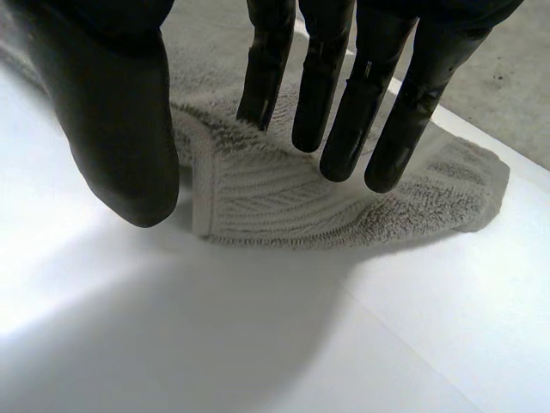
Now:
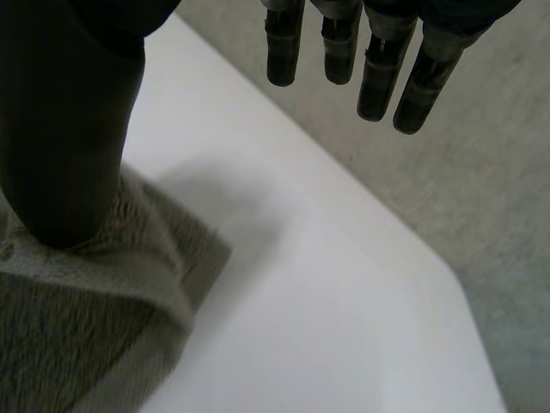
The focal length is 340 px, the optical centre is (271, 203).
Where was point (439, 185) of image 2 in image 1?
out of view
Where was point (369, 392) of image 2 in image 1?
out of view
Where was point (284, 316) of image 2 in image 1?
out of view
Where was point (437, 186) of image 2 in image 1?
out of view
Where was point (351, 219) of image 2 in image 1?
out of view
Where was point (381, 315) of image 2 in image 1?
out of view
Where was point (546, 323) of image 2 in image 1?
out of view
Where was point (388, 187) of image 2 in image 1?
out of view
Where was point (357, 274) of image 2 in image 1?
out of view
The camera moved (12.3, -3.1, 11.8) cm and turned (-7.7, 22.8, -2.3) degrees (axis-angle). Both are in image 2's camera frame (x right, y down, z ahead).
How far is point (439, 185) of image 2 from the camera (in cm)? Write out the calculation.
Same point in image 1: out of view, so can't triangulate
Depth ~ 49.8 cm
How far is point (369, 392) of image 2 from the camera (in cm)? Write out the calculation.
Same point in image 1: out of view, so can't triangulate
Depth ~ 21.3 cm
